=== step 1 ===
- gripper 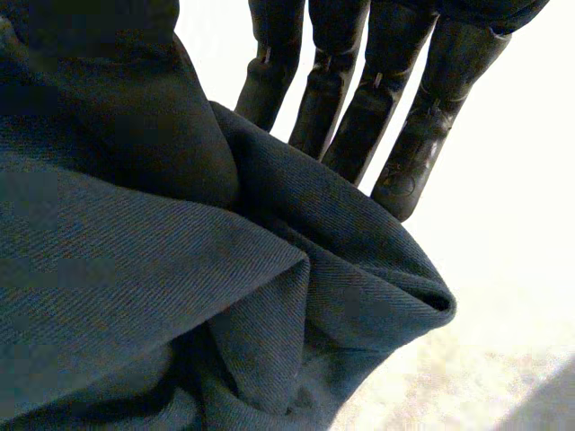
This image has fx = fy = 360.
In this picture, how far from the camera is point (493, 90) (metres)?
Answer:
~0.557 metres.
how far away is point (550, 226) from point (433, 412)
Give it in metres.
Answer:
~0.466 metres.
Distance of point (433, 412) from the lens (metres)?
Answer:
~0.778 metres.
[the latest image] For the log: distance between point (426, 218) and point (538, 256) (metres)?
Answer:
~0.282 metres.
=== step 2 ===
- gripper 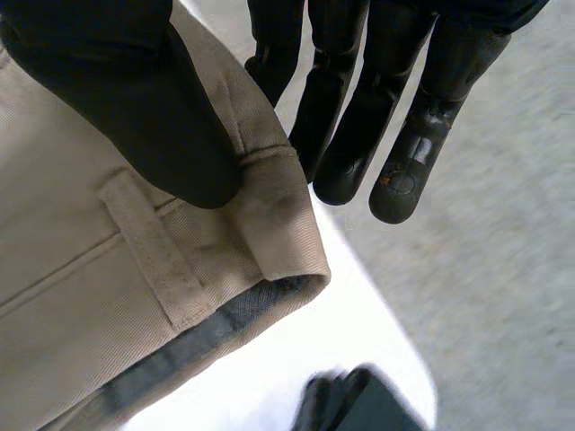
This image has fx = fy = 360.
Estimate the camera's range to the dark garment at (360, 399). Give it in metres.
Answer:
~0.310 metres.
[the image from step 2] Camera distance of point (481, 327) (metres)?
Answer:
~0.587 metres.
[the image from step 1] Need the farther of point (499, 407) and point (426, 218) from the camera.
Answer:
Point (499, 407).
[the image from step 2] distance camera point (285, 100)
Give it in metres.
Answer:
~0.658 metres.
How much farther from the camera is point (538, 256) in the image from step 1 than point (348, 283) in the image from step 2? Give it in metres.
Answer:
0.121 metres.
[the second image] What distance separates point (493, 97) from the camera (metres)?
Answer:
~0.514 metres.
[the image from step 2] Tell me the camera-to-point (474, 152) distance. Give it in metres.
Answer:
~0.540 metres.
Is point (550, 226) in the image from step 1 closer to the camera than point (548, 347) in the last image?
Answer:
No.
